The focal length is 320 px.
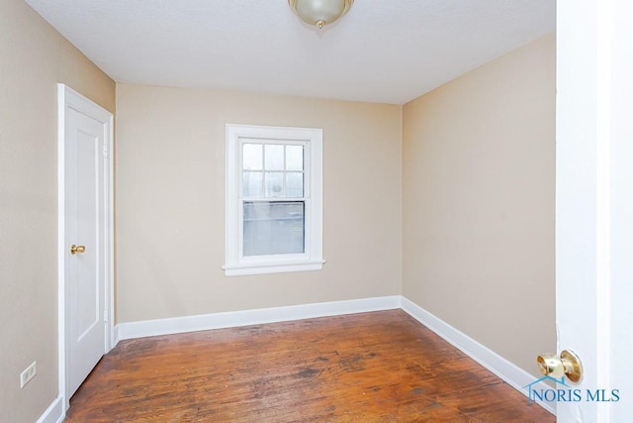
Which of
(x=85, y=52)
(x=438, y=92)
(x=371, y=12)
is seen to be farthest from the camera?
(x=438, y=92)

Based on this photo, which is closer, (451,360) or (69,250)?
(69,250)

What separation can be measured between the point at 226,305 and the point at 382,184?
2.24 m

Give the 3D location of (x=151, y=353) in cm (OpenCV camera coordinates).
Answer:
(-149, 128, 293)

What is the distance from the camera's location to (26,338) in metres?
1.79

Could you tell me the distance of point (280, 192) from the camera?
12.1ft

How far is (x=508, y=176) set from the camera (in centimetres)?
245

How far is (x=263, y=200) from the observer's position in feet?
11.9

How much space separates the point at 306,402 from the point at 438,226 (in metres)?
2.06

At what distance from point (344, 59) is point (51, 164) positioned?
2.16m

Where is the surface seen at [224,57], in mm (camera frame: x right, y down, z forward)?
(-727, -1205, 2549)

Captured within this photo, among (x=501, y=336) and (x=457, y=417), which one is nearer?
(x=457, y=417)

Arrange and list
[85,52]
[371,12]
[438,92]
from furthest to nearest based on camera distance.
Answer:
[438,92]
[85,52]
[371,12]

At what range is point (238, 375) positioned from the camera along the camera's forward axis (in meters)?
2.55

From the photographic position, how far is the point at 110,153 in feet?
9.64

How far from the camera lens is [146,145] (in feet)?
10.5

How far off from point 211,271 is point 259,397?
1.50 m

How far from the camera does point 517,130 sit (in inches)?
92.7

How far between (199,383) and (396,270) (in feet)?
8.17

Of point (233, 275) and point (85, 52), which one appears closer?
point (85, 52)

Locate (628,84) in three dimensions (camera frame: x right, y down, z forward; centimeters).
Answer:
(54, -22, 56)

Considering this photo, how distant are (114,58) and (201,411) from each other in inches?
106

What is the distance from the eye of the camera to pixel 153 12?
6.28ft
